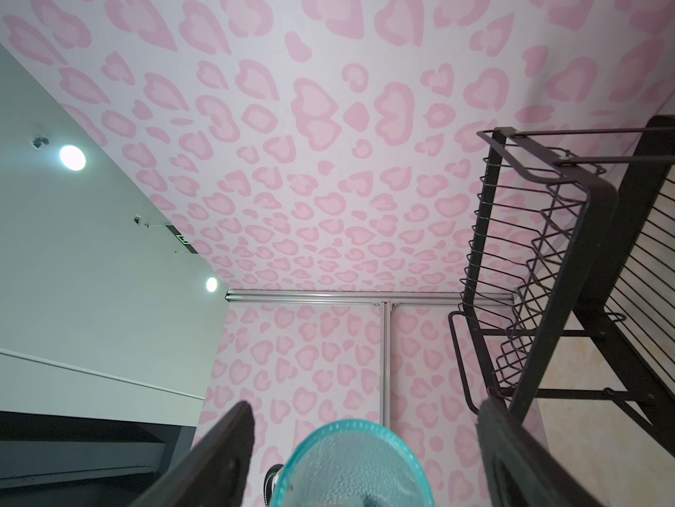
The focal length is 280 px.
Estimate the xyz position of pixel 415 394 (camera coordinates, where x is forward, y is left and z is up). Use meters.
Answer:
(0.806, -0.230, -0.383)

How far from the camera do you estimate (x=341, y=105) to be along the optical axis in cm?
45.4

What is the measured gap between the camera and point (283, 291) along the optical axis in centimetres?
100.2

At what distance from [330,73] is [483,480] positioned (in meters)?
0.911

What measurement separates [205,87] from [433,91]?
0.353 metres

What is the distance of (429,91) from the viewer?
0.411 meters

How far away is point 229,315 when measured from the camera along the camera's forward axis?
3.346 feet

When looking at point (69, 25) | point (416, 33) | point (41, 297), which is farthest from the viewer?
point (41, 297)

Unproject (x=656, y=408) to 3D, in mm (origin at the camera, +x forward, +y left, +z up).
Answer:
(305, -383, -173)

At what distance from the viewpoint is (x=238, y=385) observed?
2.968 feet

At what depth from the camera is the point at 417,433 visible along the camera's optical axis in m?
0.762

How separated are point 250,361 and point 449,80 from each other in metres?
0.886

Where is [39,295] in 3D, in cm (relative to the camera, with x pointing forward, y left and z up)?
(152.9, 145.6, -19.5)

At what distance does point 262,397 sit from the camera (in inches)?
34.48

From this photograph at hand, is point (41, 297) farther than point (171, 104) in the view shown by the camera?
Yes

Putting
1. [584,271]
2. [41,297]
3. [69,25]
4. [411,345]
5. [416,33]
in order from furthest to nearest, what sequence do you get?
[41,297] > [411,345] > [69,25] > [416,33] > [584,271]

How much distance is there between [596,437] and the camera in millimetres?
473

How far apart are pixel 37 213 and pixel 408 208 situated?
182.7 centimetres

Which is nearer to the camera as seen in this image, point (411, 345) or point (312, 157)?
point (312, 157)

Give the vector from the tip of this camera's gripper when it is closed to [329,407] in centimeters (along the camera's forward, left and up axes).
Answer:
(73.5, 2.9, -36.8)

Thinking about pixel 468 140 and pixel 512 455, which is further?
pixel 468 140

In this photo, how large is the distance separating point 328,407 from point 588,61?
887 mm

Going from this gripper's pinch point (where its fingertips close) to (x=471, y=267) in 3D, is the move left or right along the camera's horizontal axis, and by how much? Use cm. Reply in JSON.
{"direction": "right", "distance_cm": 20.2}

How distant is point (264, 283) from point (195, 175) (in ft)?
1.435

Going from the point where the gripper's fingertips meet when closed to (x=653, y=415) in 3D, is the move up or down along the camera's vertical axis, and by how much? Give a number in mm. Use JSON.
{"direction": "down", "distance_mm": 127}

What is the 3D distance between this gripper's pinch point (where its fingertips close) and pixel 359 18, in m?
0.418

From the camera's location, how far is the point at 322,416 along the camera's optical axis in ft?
2.695
